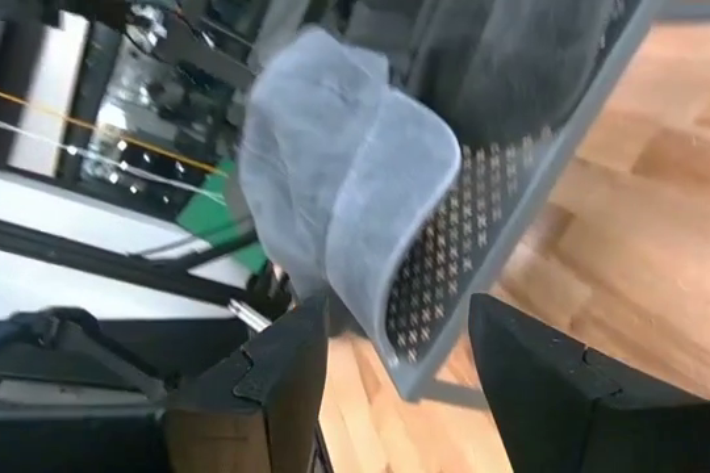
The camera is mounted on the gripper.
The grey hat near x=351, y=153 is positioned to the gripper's left.
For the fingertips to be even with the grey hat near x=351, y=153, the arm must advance 5.8in.
